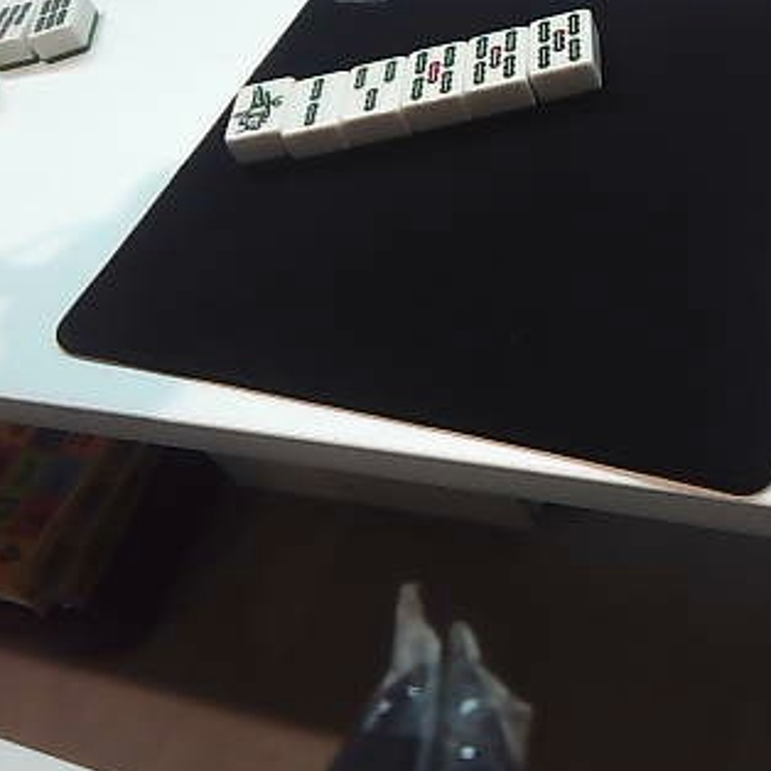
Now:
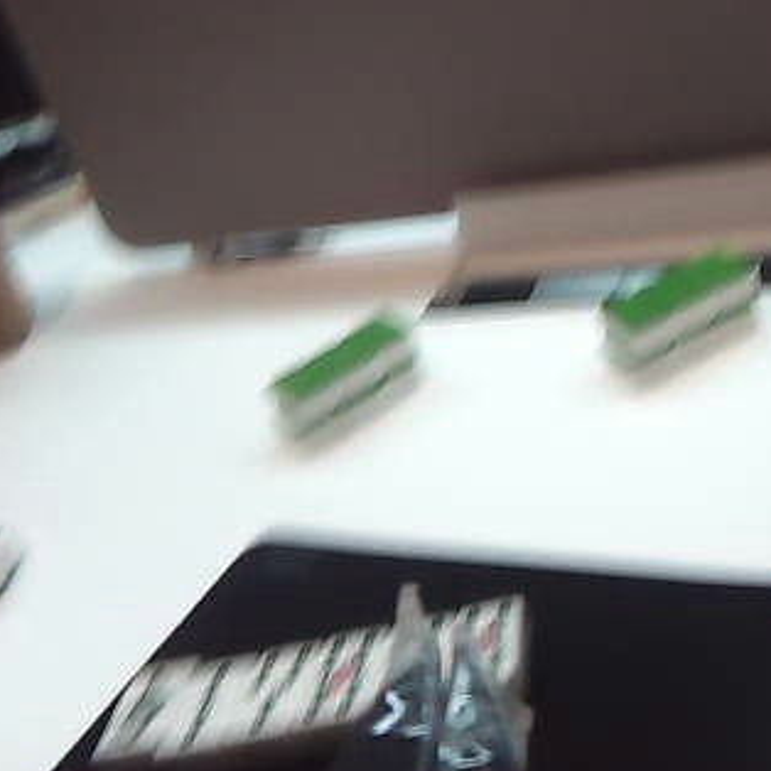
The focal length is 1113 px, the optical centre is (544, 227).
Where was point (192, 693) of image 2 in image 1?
[301, 91]
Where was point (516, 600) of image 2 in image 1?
[583, 13]
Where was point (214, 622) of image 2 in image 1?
[301, 50]
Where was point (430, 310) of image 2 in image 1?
out of view
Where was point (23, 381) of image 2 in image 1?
out of view
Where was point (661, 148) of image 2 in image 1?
out of view
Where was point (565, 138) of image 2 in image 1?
out of view
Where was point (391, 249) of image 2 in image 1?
out of view
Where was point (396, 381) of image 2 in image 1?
out of view
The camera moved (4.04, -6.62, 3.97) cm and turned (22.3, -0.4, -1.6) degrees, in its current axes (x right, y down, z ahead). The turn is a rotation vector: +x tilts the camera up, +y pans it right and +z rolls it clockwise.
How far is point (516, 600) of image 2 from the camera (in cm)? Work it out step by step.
Match in image 1: (583, 13)
Lens distortion: small
Corrected for the turn = (583, 13) rotated by (-22.3, 0.4, 1.6) degrees = (591, 453)
Disparity in y = 453 - 600 = -147 px
Pixels from centre = 453 - 227 = 226 px
Depth = (focal length * move down - pixels from centre * move ahead) / disparity = (1113 * (-6.62) - 226 * 3.97) / (-147) = (-7368.06 - 897.22) / (-147) = -8265.28 / (-147) = 56.2 cm
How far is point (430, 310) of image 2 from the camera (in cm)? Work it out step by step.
Match in image 1: out of view, so can't triangulate
Depth: about 88.8 cm
